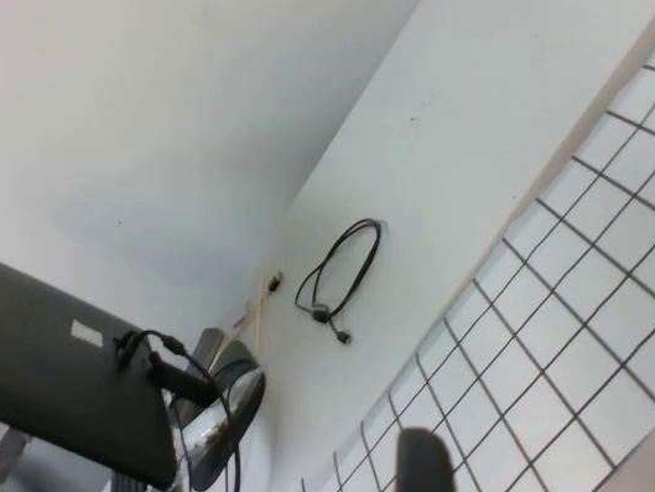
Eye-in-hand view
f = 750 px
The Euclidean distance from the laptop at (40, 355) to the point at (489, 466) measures 495 mm.
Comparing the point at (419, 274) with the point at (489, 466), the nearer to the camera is the point at (489, 466).
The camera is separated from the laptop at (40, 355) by 763 mm.
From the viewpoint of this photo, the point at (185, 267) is 1364 mm away.
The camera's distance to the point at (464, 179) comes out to 693 mm.
